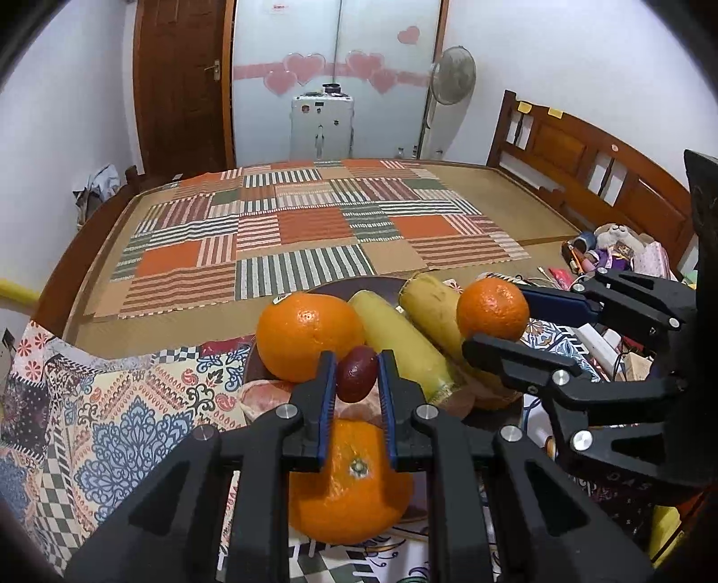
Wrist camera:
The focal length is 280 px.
<question>How far apart, point to point, are the red plum located at 357,373 and the surface at 266,184? A rough figure will do.</question>
<answer>Somewhere around 94 cm.</answer>
<question>Estimate depth: the surface at 266,184. A rough figure will do.</question>
<answer>Estimated at 89 cm.</answer>
<question>in the picture how much farther away the surface at 185,152 is than the surface at 561,346
A rough figure will do.</question>
<answer>My estimate is 167 cm.</answer>
<question>Report the point-to-point distance between the surface at 561,346 and the surface at 498,191. A rough figure will do.</question>
<answer>Estimated: 111 cm.</answer>
<question>Does the red plum located at 357,373 or the surface at 320,465 sit farther from the camera?</question>
<answer>The red plum located at 357,373 is the more distant one.</answer>
<question>whats closer to the camera the surface at 262,191 or the surface at 285,280</question>
<answer>The surface at 285,280 is nearer.</answer>
